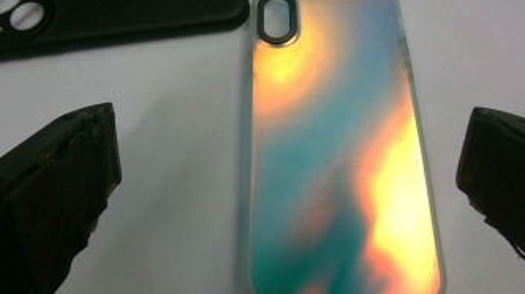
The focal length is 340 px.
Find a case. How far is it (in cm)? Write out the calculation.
Pixel: (340, 152)
Edges: (241, 139), (423, 139)
Size in pixels = 423 - 241 = 182 px
Real size ~ 8.0 cm
Distance from the camera = focal length * real size / size in pixels = 340 * 8.0 / 182 = 14.9 cm
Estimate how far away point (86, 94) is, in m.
0.170
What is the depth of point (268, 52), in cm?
16.3
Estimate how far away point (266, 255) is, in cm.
13.5
